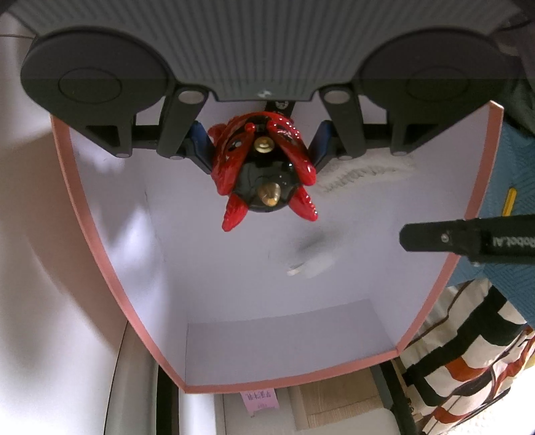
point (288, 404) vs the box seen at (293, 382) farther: point (288, 404)
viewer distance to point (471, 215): 16.3 centimetres
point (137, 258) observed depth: 21.8 centimetres
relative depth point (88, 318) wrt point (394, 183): -6.6 centimetres
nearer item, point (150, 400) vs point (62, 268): point (62, 268)
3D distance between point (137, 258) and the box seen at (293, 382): 24.5 centimetres
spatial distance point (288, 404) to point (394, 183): 121.2 centimetres
